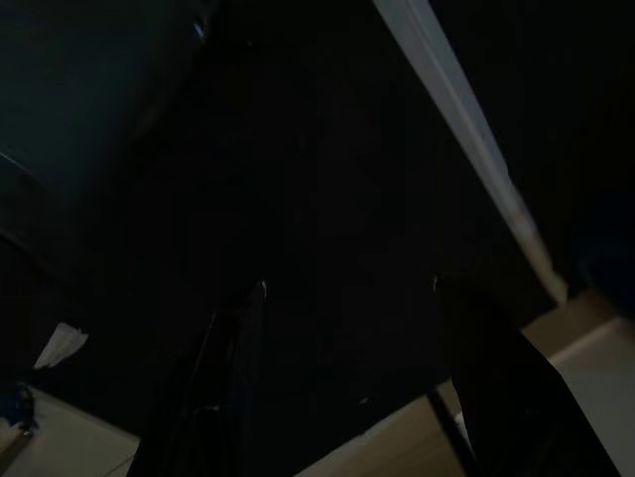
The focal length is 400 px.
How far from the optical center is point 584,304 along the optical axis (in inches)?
33.43

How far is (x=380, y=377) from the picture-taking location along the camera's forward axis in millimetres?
854

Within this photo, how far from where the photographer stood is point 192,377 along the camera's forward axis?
71 millimetres
